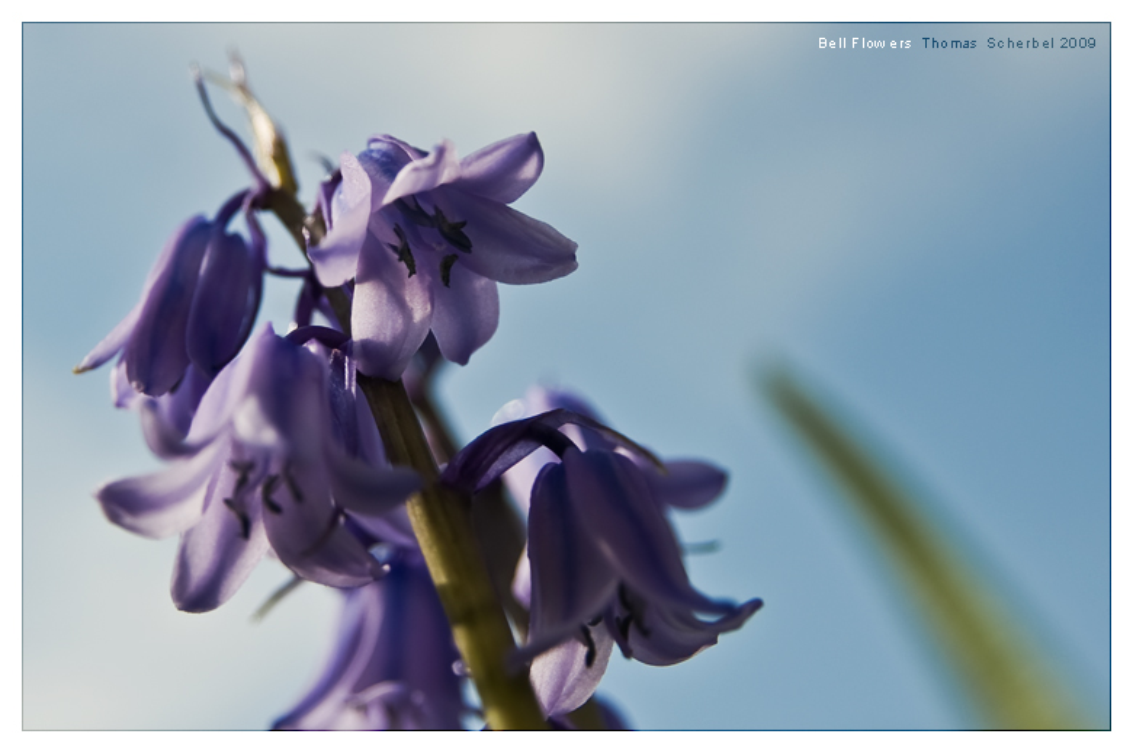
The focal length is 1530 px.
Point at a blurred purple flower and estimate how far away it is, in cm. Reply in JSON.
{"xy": [259, 480], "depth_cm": 18.2}
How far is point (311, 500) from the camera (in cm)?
17.8
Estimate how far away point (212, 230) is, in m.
0.217
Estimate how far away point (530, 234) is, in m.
0.202
